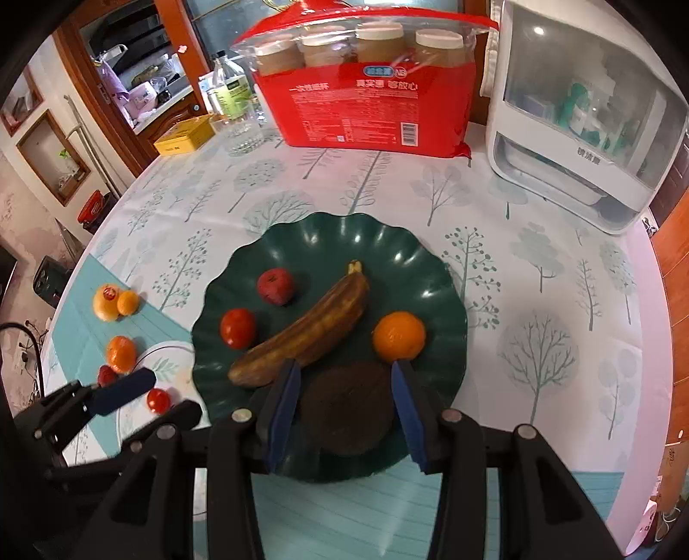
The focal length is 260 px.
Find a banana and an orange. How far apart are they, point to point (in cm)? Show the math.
Banana: at (326, 323), depth ≈ 18.9 cm
Orange: at (398, 333), depth ≈ 18.3 cm
Gap in the image plane ≈ 5.2 cm
Depth gap = 18.9 − 18.3 = 0.6 cm
Total distance = √(gap in the image plane² + depth gap²) = √(5.2² + 0.6²) = 5.2 cm
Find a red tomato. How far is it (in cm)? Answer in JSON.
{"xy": [237, 325], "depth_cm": 21.4}
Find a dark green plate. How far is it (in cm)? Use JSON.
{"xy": [314, 247], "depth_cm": 26.0}
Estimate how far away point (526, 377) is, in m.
0.185
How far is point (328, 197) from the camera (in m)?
0.309
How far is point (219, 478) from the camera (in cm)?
4.9
